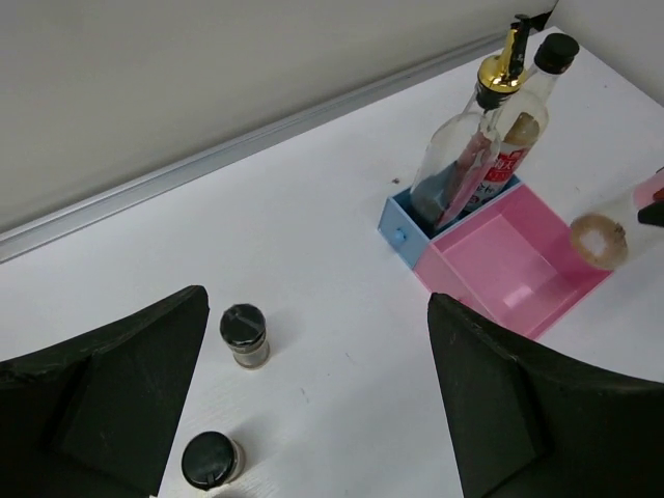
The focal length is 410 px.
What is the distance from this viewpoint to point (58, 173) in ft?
1.641

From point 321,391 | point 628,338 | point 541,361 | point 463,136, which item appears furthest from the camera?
point 628,338

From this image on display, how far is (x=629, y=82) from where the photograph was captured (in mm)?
739

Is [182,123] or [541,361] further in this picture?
[182,123]

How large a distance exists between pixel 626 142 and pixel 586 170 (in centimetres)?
11.0

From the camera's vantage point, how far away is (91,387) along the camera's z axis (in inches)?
3.16

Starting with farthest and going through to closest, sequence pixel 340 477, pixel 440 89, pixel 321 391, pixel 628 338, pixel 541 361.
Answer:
pixel 440 89, pixel 628 338, pixel 321 391, pixel 340 477, pixel 541 361

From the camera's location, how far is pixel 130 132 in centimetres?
51.0

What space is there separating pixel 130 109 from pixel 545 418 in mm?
539

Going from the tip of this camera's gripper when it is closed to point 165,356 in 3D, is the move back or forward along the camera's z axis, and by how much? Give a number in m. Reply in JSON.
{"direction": "back", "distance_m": 0.035}

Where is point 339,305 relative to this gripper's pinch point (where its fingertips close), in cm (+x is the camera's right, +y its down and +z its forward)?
(1.5, 4.7, 34.5)

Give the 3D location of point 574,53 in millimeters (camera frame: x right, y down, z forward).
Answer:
(213, -176, 355)

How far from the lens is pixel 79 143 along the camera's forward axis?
1.582 feet

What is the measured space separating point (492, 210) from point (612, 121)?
0.357 m

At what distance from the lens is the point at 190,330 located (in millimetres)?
135

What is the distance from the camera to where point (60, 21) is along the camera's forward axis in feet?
1.225

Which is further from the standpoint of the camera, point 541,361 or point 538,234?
point 538,234

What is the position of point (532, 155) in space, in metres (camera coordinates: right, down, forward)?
(0.315, -0.154, 0.636)

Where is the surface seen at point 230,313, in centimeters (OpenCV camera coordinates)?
(-9.2, 5.5, 37.0)

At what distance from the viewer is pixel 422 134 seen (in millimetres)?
637

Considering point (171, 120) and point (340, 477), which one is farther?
point (171, 120)

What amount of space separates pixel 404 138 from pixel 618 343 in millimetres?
401

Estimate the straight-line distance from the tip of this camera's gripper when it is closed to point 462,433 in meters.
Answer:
0.066

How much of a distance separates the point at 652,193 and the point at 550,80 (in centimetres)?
13.5

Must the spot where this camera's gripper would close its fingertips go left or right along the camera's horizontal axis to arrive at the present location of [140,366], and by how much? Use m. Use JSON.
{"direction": "left", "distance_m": 0.041}

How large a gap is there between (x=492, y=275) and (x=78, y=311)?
0.505 m

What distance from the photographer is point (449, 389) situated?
0.121m
